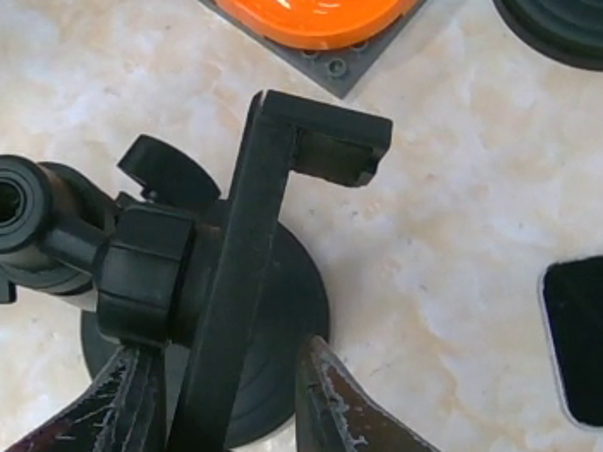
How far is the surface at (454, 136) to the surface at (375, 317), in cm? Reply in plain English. About 9.2cm, straight-line.
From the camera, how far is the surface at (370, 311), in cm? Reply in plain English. That's 33.5cm.
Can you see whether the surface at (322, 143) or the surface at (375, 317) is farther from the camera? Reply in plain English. The surface at (375, 317) is the more distant one.
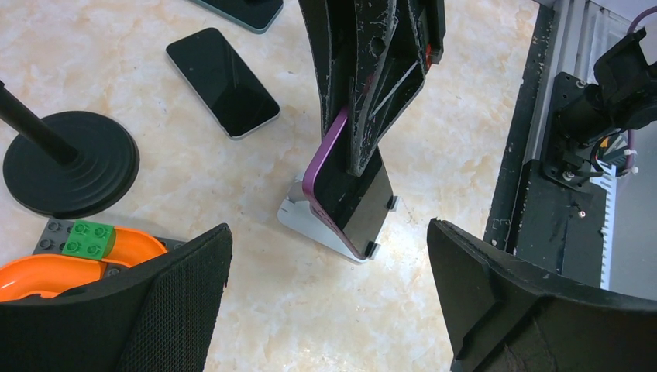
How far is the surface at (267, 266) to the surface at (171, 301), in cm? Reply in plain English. About 25.8cm, straight-line.
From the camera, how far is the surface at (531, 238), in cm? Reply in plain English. That's 41.3cm.
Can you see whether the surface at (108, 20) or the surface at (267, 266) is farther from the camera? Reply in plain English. The surface at (108, 20) is the more distant one.
